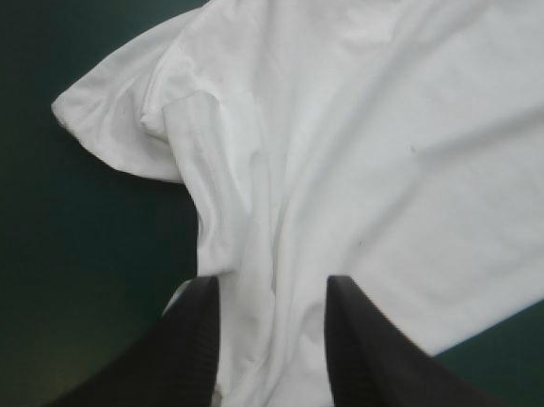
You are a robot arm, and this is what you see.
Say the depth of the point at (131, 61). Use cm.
Relative to the camera, the point at (131, 61) sits at a depth of 32.8 centimeters.
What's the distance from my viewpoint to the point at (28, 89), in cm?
In this image, the depth of the point at (28, 89) is roughly 32.2 centimeters.
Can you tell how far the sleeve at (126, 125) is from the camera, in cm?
Measured from the camera, the sleeve at (126, 125) is 31.4 centimeters away.
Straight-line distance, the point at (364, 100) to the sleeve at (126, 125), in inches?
The estimated distance from the sleeve at (126, 125) to the point at (364, 100) is 6.6 inches.
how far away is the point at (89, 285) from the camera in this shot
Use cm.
The distance from the camera to the point at (89, 285) is 31.3 centimeters.
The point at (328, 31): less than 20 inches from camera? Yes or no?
Yes
